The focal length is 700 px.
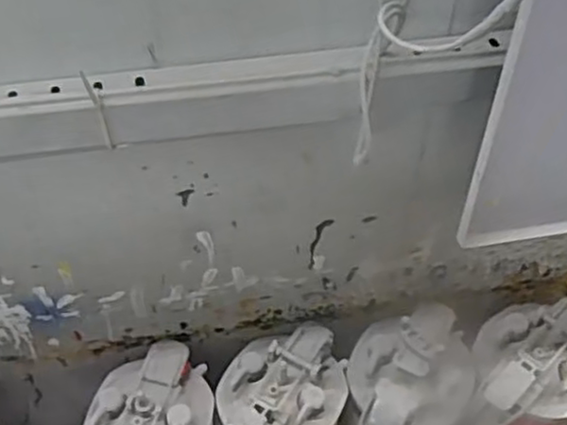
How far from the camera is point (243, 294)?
61.8 cm

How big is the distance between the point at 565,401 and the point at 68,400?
0.477m

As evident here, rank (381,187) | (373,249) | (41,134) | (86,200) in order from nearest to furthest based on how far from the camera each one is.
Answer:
(41,134) → (86,200) → (381,187) → (373,249)

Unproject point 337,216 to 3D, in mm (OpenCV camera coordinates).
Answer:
(43, 4, 571)

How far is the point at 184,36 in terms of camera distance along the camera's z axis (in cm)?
41.8

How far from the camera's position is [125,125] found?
0.422 metres

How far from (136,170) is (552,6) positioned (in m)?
0.276

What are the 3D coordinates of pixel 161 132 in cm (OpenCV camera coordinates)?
(-7.7, -5.0, 43.7)

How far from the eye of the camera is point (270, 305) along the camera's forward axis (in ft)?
2.090

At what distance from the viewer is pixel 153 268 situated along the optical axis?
1.855 feet

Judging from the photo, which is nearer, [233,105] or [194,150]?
[233,105]

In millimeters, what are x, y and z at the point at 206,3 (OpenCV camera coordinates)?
(-45, -120, 406)

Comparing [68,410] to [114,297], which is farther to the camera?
[68,410]

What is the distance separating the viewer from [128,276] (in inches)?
22.37

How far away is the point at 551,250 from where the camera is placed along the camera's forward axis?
0.665 metres

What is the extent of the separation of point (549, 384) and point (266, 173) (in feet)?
1.076

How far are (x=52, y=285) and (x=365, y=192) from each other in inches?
10.36

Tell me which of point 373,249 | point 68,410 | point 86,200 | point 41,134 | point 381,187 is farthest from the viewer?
point 68,410

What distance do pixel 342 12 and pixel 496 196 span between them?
6.03 inches

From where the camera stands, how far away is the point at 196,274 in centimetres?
58.4

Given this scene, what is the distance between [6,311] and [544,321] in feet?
1.588

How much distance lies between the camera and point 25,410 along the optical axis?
694mm

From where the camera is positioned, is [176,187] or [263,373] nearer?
[176,187]
